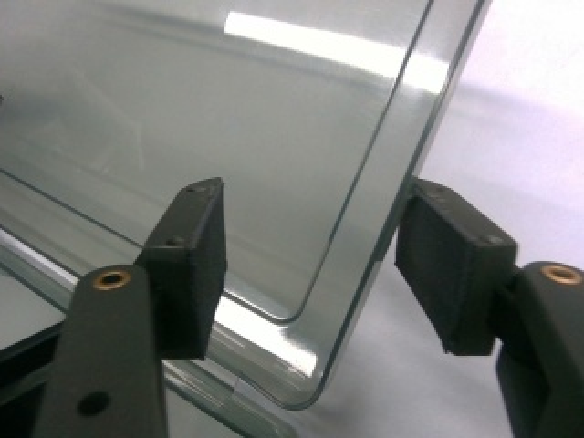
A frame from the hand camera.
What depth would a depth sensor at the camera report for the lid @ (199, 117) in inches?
6.3 inches
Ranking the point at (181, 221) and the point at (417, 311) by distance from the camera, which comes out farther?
the point at (417, 311)
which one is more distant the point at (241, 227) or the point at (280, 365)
the point at (241, 227)
